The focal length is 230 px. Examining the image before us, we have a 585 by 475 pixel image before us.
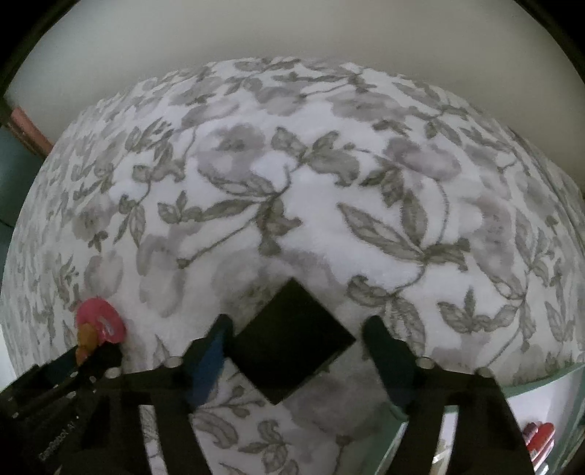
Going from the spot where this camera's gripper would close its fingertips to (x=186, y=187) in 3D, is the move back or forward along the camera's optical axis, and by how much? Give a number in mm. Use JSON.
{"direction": "forward", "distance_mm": 21}

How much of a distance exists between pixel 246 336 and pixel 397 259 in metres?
0.093

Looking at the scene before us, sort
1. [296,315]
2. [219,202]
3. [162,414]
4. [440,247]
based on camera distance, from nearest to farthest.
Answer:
[162,414]
[296,315]
[440,247]
[219,202]

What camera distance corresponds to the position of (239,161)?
149mm

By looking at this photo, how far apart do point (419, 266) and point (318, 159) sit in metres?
0.096

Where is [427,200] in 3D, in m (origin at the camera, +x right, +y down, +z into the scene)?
(0.087, -0.038, 0.127)

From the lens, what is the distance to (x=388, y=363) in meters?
0.079

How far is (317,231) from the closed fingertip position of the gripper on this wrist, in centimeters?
5.3

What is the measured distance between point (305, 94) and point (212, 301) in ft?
0.644

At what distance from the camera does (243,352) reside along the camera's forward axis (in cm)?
10.1

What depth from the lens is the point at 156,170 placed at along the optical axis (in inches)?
6.28

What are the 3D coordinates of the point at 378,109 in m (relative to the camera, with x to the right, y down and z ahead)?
(0.074, -0.134, 0.161)

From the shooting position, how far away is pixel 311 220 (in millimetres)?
133

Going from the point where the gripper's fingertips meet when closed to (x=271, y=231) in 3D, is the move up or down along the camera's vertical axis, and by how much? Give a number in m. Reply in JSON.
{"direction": "up", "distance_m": 0.052}

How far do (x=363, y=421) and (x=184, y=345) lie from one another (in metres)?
0.115

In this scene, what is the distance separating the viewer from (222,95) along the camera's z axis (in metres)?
0.187

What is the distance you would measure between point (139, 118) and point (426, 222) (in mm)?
341

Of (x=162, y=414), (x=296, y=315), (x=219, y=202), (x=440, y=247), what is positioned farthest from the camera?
(x=219, y=202)

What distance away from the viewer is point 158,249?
0.455ft

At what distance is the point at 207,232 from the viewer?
0.451 ft

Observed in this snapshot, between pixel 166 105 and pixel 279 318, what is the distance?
286 millimetres

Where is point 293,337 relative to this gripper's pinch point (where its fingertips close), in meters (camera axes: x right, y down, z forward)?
(-0.002, -0.001, -0.032)

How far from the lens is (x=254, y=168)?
0.147m

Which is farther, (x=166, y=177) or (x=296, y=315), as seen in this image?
(x=166, y=177)

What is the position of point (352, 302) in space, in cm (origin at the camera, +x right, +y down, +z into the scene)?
(3.0, 2.5, 11.9)

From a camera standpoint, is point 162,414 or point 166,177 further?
point 166,177

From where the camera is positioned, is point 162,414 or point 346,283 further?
point 346,283
